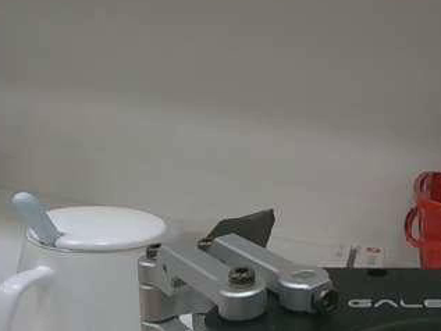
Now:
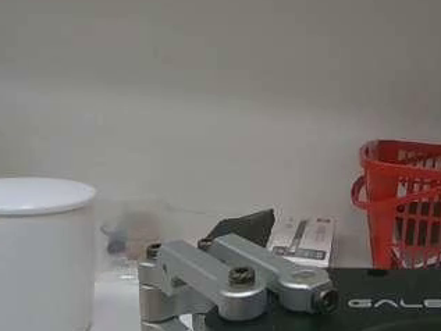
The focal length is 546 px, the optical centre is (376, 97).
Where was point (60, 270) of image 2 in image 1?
[131, 303]
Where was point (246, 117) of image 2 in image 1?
[300, 142]
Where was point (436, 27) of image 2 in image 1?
out of view
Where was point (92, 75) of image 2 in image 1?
[154, 94]
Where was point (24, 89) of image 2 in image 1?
[90, 105]
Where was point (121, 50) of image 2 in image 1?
[183, 71]
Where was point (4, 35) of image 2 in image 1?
[75, 52]
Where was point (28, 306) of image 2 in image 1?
out of view
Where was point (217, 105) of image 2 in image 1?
[273, 128]
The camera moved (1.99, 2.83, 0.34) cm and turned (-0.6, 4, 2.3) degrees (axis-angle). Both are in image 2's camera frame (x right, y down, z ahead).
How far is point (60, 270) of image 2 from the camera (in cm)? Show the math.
Same point in image 1: (131, 303)
Lens distortion: small
Corrected for the turn = (131, 303) rotated by (0.6, -4, -2.3) degrees = (94, 314)
Shift in y = 314 − 270 = 44 px
Pixels from centre = 314 − 97 = 217 px
Depth = (focal length × move down − pixels from centre × move ahead) ÷ shift = (546 × 2.83 − 217 × 0.34) ÷ 44 = (1545.18 − 73.78) ÷ 44 = 1471.4 ÷ 44 = 33.4 cm
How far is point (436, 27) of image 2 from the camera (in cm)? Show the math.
Same point in image 1: out of view, so can't triangulate
Depth ≈ 64.5 cm
